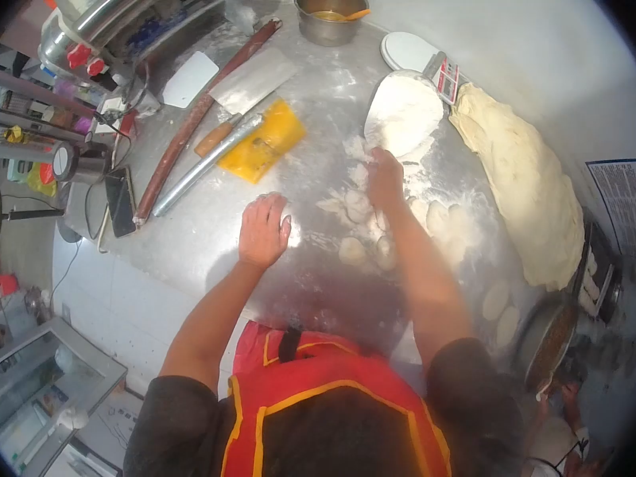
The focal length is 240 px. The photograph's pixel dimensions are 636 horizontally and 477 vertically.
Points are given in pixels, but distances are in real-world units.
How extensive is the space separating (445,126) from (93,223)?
34.96 inches

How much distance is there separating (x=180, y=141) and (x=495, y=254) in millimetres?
801

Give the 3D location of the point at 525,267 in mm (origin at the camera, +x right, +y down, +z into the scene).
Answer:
(633, 85, 538)

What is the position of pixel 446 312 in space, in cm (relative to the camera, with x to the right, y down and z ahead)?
(18.4, 10.4, 30.1)

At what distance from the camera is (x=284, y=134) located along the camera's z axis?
0.446 m

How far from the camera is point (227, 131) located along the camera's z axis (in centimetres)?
41.2

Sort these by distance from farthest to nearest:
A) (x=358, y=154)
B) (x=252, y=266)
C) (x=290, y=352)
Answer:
(x=358, y=154), (x=252, y=266), (x=290, y=352)

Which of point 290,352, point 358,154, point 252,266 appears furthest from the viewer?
point 358,154

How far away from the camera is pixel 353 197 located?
456mm

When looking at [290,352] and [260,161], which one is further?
[260,161]

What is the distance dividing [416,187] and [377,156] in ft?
0.431

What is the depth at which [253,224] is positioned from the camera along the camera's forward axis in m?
0.432

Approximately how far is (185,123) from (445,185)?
1.910 ft

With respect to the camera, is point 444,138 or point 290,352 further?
point 444,138

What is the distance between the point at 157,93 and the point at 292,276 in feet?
1.763

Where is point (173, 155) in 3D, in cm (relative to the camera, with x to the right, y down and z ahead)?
(-29.0, -17.0, 41.2)

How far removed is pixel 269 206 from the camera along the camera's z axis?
437 millimetres

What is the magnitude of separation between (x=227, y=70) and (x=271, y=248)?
38.5 cm

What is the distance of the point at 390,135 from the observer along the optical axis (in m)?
0.451

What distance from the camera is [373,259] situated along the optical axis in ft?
1.636

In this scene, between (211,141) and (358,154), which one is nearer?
(211,141)

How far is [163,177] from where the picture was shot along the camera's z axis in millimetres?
415

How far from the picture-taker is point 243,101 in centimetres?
42.0
